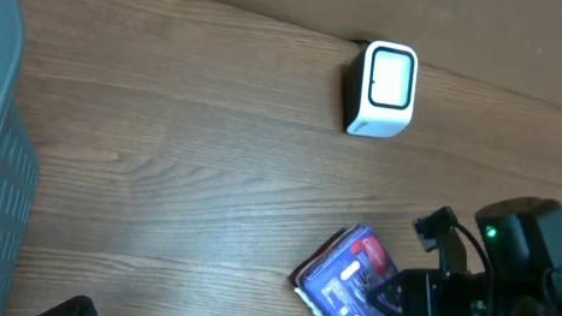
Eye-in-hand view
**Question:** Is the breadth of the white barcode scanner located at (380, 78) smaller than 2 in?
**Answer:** nope

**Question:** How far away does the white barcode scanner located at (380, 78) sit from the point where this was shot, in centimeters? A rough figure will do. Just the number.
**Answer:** 55

